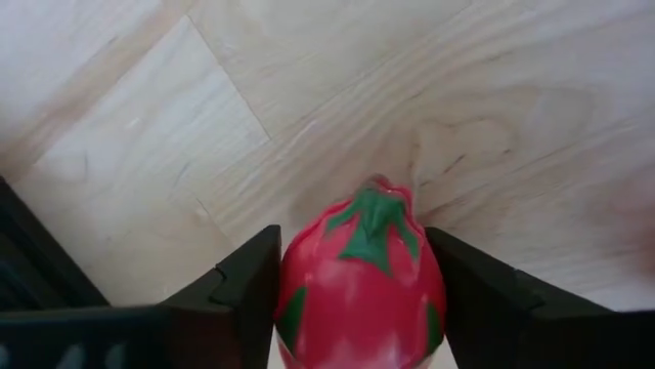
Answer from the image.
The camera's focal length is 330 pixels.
Identify the one closer to the camera: the surface at (312, 237) or the surface at (69, 256).
A) the surface at (312, 237) B) the surface at (69, 256)
-> A
how about the surface at (279, 121), is it farther than 200 mm from the camera
A) No B) Yes
-> A
Based on this photo, what's the distance between the surface at (225, 106) and the surface at (587, 221)?
A) 66 mm B) 365 mm C) 117 mm D) 206 mm
-> C
